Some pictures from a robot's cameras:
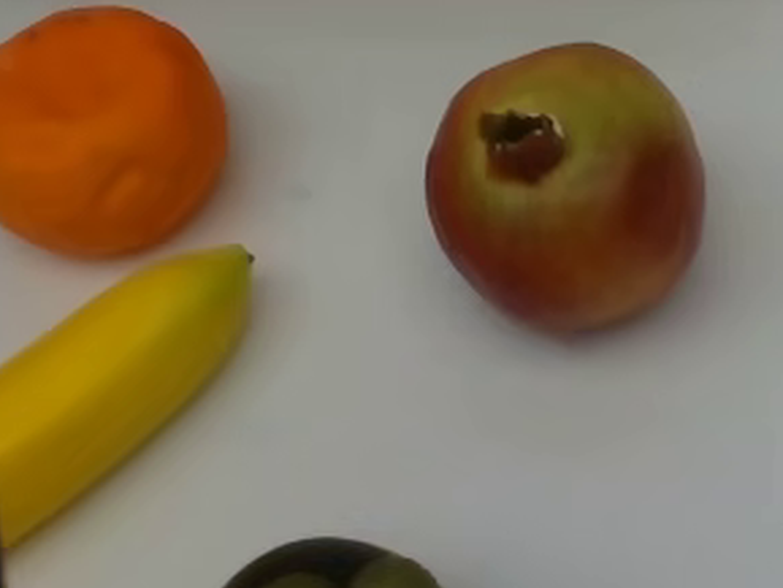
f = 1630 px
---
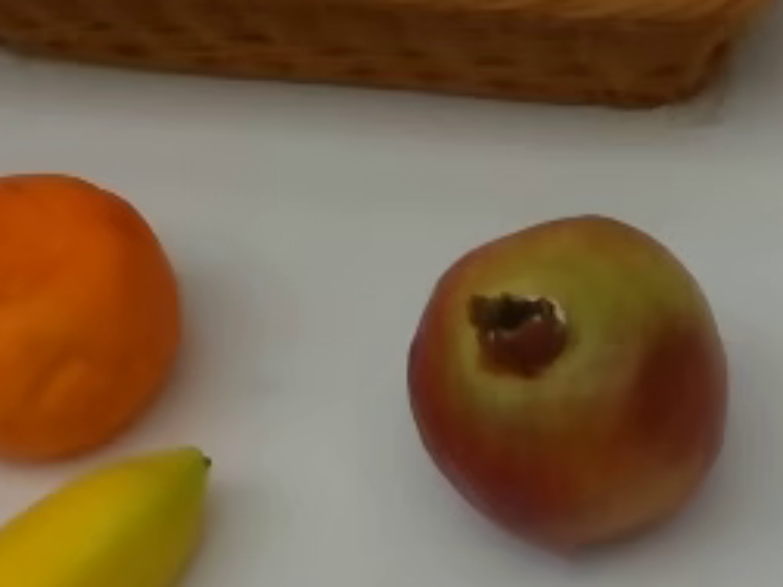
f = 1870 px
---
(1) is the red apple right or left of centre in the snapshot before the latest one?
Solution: right
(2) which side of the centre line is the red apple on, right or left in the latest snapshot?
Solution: right
